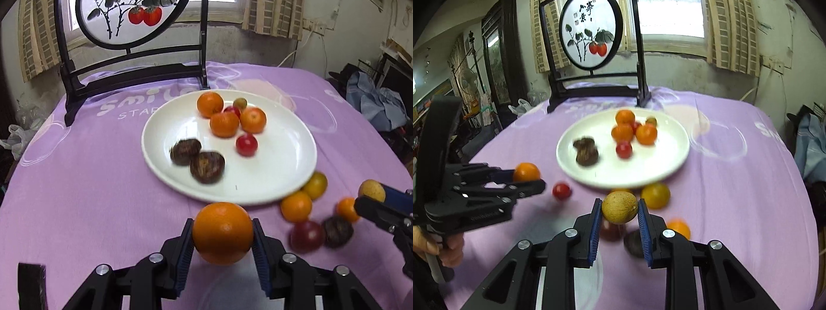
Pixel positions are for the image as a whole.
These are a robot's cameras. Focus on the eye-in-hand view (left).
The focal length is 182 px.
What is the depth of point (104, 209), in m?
0.19
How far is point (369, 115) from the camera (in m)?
0.70
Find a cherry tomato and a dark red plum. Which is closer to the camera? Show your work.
Cherry tomato: pixel (247, 144), depth ≈ 24.0 cm
Dark red plum: pixel (307, 236), depth ≈ 16.1 cm
Comparison: 16.1 < 24.0
Closer to the camera: dark red plum
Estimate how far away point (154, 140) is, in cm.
24.7
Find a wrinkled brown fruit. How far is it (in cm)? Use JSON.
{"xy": [338, 231], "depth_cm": 17.7}
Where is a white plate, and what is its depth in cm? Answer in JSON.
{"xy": [272, 174], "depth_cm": 24.0}
